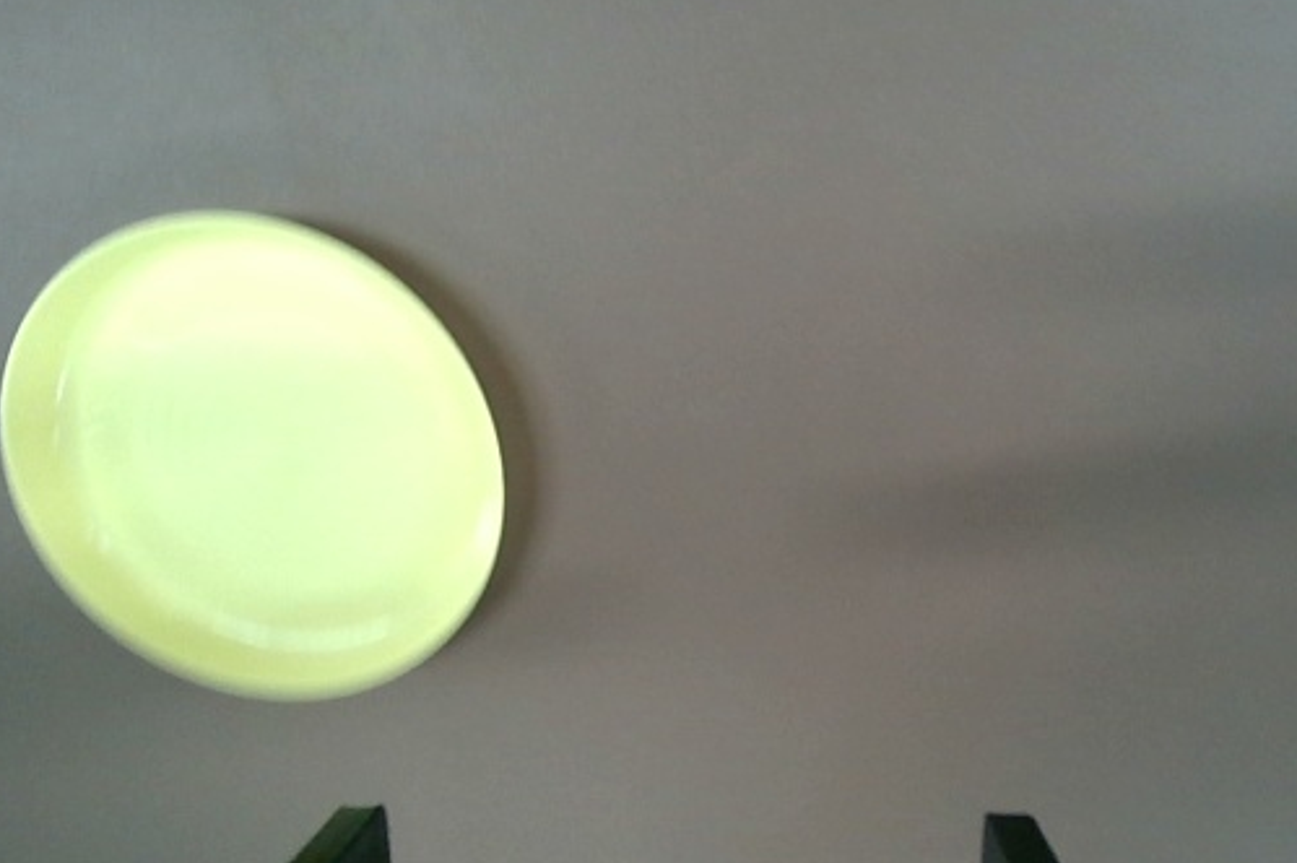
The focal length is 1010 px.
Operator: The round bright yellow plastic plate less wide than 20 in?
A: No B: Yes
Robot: B: Yes
